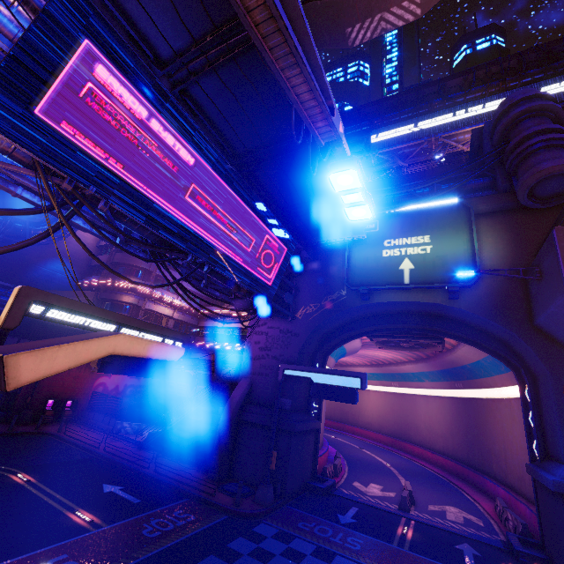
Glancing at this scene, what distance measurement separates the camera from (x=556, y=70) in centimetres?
3095

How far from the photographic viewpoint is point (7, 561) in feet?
28.2

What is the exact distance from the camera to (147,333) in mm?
9094

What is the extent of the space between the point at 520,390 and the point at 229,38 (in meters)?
77.8

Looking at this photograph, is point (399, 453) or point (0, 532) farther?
point (399, 453)

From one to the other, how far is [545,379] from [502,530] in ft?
32.6

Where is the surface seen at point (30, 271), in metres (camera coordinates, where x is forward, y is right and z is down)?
(32.53, -29.02, -1.17)

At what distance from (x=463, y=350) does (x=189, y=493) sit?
72.2ft

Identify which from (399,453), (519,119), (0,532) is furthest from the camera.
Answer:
(399,453)

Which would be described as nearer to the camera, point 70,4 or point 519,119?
point 70,4

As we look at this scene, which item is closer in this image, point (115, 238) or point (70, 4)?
point (70, 4)

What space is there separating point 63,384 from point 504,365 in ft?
123

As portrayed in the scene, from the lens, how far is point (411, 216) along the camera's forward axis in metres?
18.9

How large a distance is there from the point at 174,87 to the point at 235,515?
61.4 feet

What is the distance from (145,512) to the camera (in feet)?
41.8

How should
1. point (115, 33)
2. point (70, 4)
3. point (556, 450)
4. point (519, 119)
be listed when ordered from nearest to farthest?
1. point (70, 4)
2. point (115, 33)
3. point (556, 450)
4. point (519, 119)

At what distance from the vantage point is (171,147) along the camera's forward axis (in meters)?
10.3

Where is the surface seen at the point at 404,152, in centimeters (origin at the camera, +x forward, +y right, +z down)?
(4038, 1747, -1861)

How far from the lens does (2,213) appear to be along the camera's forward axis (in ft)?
24.5

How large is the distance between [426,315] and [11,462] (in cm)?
2664

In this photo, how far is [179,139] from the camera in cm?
1050

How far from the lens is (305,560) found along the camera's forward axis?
10.9m

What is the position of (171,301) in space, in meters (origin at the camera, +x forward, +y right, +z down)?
(38.09, -14.94, 2.68)
